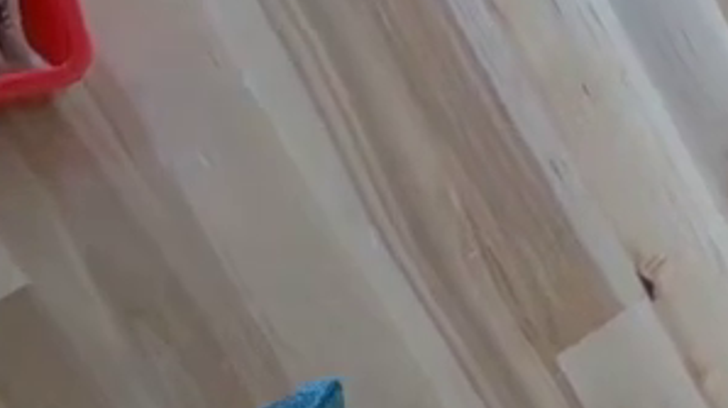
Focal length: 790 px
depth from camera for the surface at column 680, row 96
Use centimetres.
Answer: 29.9 centimetres.
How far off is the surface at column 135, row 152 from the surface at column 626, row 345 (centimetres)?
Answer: 18.2 centimetres.
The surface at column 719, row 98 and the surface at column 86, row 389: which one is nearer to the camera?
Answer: The surface at column 86, row 389.
